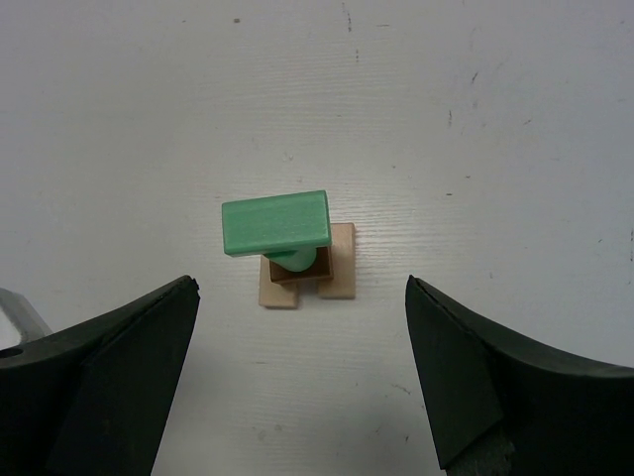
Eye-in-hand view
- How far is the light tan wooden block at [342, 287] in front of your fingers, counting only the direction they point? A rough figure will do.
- Approximately 9 centimetres.
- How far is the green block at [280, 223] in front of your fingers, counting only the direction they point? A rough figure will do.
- Approximately 6 centimetres.
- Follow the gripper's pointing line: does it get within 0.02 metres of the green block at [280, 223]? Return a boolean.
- False
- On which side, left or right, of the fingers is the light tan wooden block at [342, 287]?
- Right for the light tan wooden block at [342, 287].
